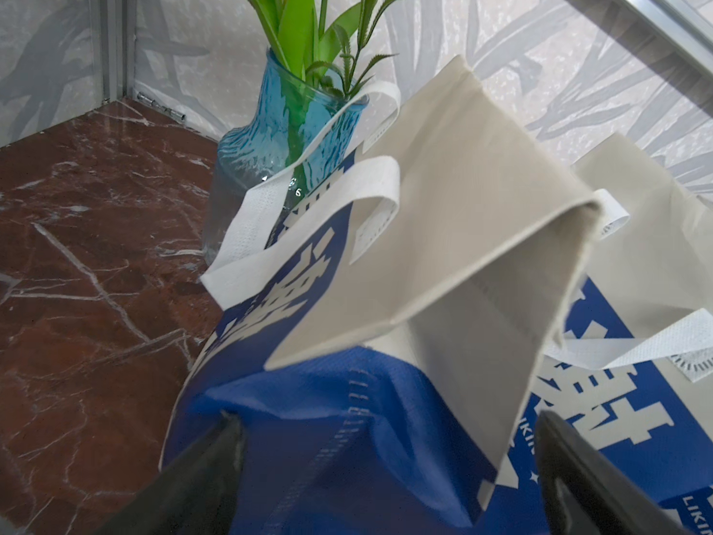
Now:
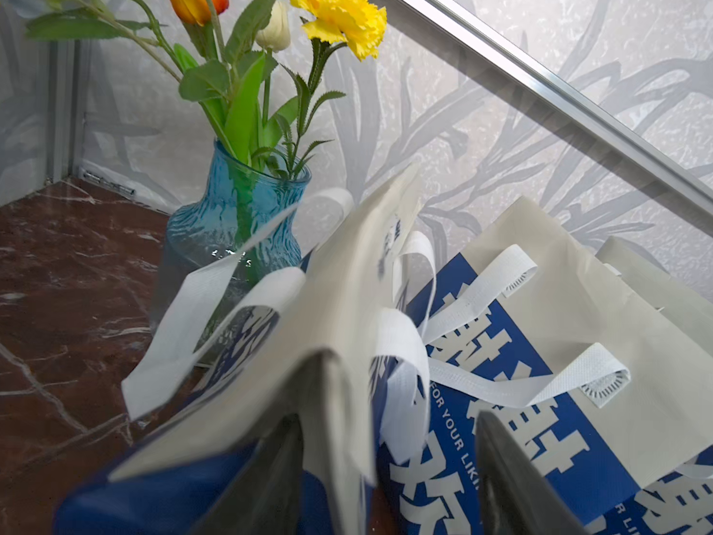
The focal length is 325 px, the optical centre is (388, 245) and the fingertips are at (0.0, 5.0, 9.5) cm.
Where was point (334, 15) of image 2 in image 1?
out of view
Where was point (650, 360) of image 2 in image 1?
out of view
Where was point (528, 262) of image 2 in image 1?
[618, 211]
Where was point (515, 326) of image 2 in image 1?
[591, 283]
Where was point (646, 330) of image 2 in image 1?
out of view
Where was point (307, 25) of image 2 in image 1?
out of view
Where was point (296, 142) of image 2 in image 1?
[356, 55]
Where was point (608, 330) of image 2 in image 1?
out of view
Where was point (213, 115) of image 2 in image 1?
[266, 16]
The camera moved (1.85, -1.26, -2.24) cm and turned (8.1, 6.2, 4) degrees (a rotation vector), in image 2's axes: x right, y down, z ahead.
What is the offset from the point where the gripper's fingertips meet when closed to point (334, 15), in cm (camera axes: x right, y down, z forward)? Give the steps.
Same point in image 1: out of view, so can't triangulate
Depth ≈ 20.0 cm
Right of the camera ≈ -3.4 cm
Down from the camera ≈ -13.3 cm
Offset = (right, down, depth) − fingertips = (-3.4, -13.3, 20.0) − (0.0, 5.0, 9.5) = (-3.4, -18.3, 10.5) cm
Between the fingers? no
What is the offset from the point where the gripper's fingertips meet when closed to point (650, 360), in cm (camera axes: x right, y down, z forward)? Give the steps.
Same point in image 1: out of view, so can't triangulate
Depth ≈ 20.1 cm
Right of the camera ≈ 16.2 cm
Down from the camera ≈ 6.7 cm
Offset = (right, down, depth) − fingertips = (16.2, 6.7, 20.1) − (0.0, 5.0, 9.5) = (16.2, 1.7, 10.6) cm
Between the fingers? no
